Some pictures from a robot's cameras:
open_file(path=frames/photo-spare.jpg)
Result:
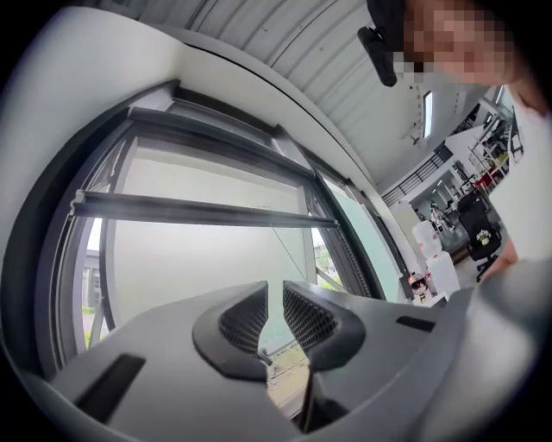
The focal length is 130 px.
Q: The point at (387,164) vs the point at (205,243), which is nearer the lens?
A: point at (205,243)
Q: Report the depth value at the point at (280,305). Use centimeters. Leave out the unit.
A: 50.3
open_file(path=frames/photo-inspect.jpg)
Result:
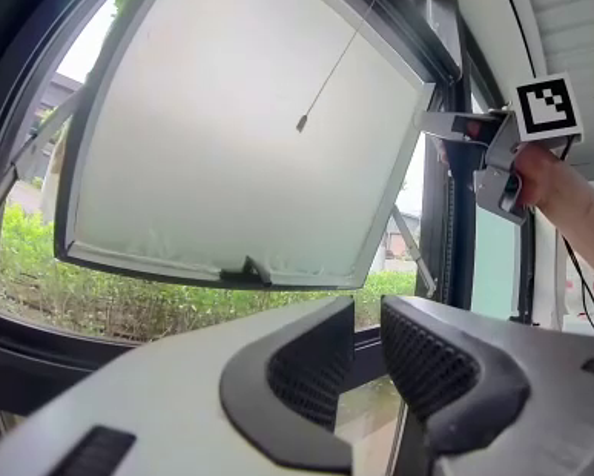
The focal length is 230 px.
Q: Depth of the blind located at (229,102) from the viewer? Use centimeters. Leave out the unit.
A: 43.9
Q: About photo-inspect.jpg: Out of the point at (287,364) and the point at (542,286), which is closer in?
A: point at (287,364)
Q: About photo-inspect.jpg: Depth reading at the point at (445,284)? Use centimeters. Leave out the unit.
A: 52.9
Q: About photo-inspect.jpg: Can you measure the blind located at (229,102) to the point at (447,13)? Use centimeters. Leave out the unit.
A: 102.3
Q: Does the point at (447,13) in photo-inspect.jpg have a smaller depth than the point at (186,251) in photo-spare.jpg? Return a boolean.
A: False
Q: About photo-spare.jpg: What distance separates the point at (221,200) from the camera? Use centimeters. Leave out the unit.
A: 45.7
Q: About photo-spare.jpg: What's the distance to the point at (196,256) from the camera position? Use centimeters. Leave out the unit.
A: 35.9
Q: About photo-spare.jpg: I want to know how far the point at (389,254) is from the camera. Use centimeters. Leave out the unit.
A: 149.8
